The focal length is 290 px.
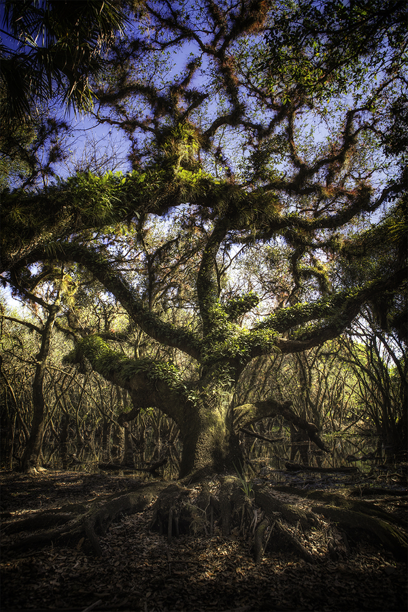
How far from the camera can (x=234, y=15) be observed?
7934 mm

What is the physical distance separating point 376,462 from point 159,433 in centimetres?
891

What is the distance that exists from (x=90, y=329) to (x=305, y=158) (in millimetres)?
10651

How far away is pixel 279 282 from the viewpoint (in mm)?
12812

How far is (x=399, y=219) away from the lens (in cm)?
782

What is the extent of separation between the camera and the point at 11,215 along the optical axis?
21.9 ft

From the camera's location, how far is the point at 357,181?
30.6 ft

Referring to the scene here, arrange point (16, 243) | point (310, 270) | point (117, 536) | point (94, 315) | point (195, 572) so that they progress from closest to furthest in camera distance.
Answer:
point (195, 572) → point (117, 536) → point (16, 243) → point (310, 270) → point (94, 315)

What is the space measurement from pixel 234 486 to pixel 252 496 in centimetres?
46

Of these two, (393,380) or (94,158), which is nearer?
(94,158)

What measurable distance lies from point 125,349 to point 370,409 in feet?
38.7

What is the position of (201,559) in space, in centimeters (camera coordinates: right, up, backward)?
(-3, -306, -351)

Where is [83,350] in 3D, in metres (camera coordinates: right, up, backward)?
(-3.73, -1.39, -9.07)

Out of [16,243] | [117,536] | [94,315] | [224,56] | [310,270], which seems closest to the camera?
[117,536]

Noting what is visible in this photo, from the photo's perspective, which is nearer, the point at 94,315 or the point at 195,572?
the point at 195,572

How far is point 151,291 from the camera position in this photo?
412 inches

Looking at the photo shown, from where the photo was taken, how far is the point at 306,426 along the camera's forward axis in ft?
28.0

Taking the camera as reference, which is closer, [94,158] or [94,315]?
[94,158]

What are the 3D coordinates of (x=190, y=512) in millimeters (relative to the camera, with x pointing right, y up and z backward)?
(-202, -3145, -4441)

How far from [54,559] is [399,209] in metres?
9.82

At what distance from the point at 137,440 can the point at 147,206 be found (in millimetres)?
11243

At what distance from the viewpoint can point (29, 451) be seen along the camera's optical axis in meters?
8.77

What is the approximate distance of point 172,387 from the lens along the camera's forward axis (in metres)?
7.32
